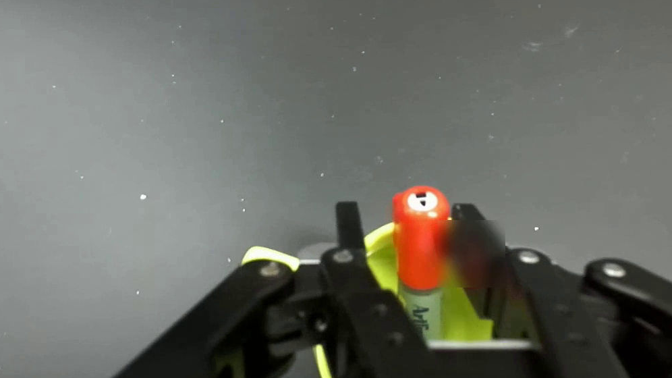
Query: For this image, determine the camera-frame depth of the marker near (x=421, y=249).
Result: About 16.6 centimeters from the camera.
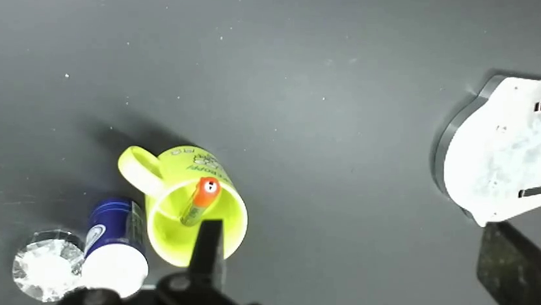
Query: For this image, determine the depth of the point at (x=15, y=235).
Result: About 46.2 centimeters from the camera.
